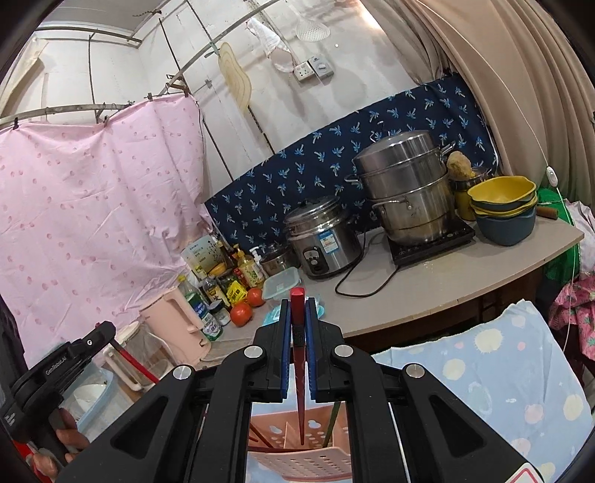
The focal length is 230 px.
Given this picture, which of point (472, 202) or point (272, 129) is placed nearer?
point (472, 202)

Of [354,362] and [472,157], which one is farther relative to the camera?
[472,157]

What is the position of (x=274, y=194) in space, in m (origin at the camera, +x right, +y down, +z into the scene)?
(-0.118, -0.259, 1.069)

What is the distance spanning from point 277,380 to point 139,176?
111.5 cm

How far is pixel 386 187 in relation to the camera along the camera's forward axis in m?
0.596

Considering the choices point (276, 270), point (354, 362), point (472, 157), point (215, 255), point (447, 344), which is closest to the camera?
point (354, 362)

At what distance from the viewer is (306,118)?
981 mm

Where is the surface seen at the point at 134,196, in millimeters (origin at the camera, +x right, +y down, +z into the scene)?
(-730, -235, 816)

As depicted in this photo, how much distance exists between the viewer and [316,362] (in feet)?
0.235

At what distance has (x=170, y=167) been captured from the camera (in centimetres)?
93.7

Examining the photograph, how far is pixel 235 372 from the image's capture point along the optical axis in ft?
0.207

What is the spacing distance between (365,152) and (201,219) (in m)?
0.902

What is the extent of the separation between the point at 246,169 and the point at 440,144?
962mm

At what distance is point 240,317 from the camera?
782 mm

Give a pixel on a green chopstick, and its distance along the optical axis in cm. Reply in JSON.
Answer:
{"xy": [332, 423], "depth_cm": 20.9}

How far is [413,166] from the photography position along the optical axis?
53.2 centimetres

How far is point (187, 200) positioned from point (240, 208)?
10.95 inches

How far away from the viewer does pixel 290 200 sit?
3.483 feet

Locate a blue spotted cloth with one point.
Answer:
(502,379)
